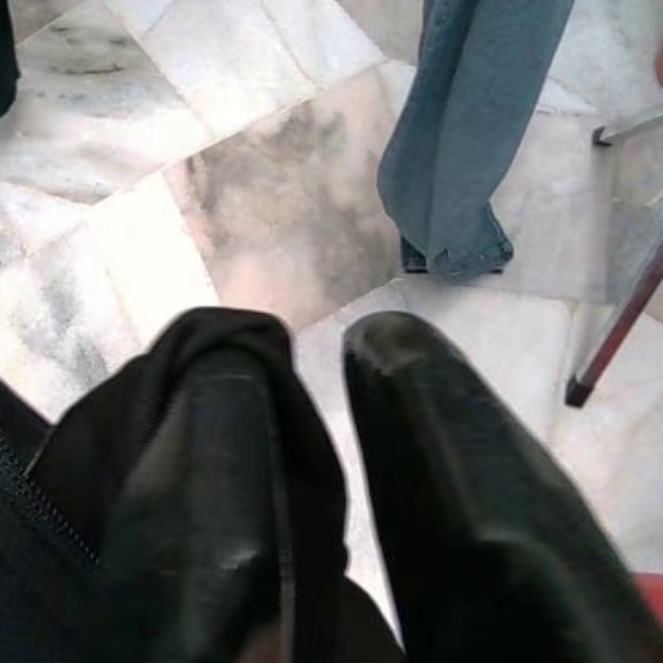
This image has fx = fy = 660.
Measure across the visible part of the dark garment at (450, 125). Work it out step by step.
Physical span ≈ 9.4 cm
Edge pixels: (401, 114), (518, 142)
Span in pixels = √((518 − 401)² + (142 − 114)²) = 120 px
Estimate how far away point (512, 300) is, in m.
0.810
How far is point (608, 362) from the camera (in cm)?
72.0
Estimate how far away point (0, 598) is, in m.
0.100
